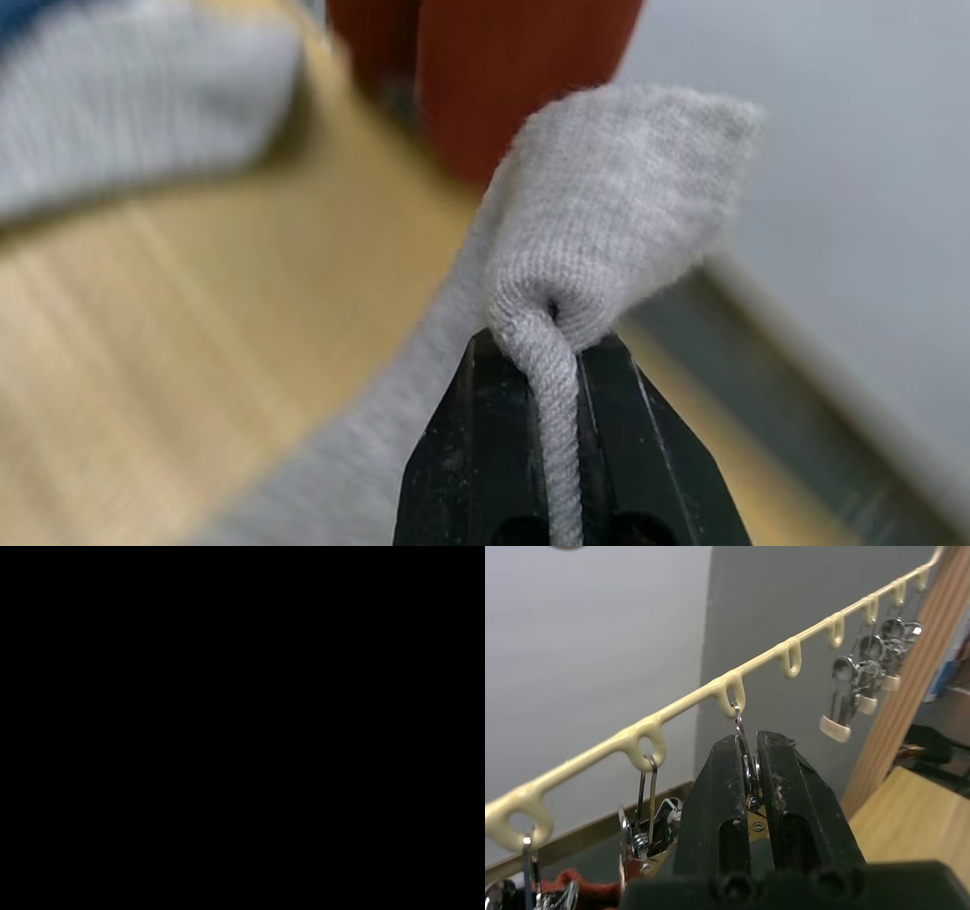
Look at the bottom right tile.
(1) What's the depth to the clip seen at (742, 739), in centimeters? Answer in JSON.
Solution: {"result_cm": 9.9}
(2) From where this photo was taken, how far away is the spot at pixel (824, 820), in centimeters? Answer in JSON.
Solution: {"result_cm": 6.5}
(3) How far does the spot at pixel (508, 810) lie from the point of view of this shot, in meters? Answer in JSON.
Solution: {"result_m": 0.081}
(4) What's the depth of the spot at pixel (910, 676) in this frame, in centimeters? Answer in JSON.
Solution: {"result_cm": 39.4}
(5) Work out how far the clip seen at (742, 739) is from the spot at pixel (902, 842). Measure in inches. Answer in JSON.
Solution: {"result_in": 15.6}
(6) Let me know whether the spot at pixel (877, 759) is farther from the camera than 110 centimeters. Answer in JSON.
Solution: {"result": false}
